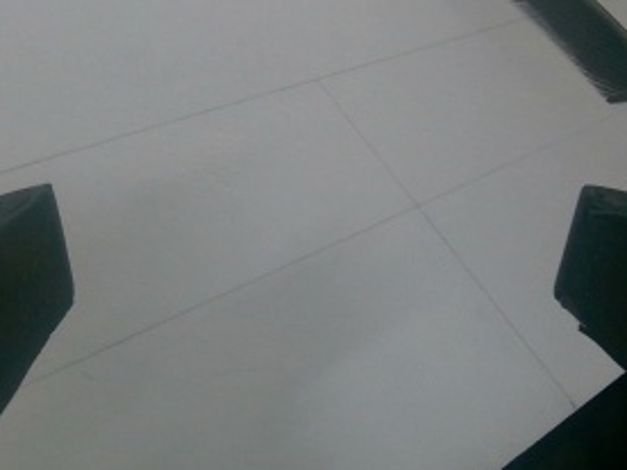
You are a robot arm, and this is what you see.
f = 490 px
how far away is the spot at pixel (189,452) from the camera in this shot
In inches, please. Roughly 6.4 in from the viewpoint.
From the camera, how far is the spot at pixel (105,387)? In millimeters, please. The depth is 168 mm.
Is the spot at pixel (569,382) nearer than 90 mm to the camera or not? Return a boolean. False
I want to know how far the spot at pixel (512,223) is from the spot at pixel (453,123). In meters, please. Roughly 0.066 m.
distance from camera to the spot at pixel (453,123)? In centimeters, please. Looks like 27.9 cm.
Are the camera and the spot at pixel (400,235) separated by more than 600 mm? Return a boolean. False
